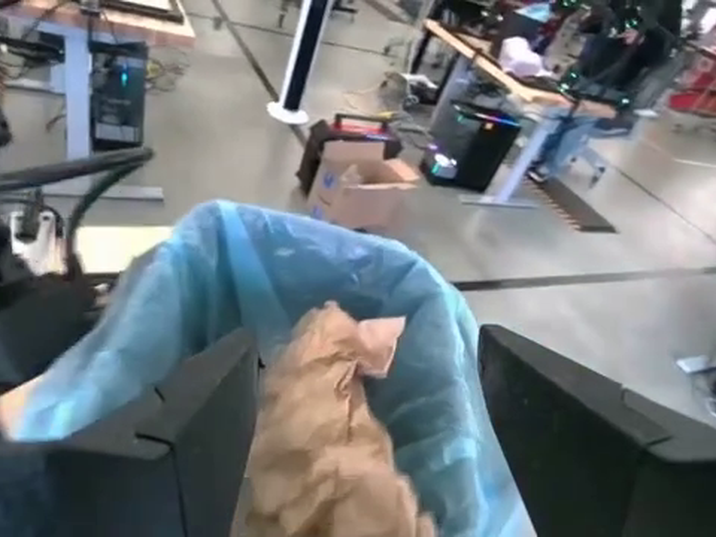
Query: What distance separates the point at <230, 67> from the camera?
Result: 3.71 m.
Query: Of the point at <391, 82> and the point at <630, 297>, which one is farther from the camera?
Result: The point at <391, 82>.
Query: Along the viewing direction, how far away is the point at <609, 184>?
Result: 4.28 m.
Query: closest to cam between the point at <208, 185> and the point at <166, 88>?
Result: The point at <208, 185>.
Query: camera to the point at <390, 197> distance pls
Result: 2.54 m.
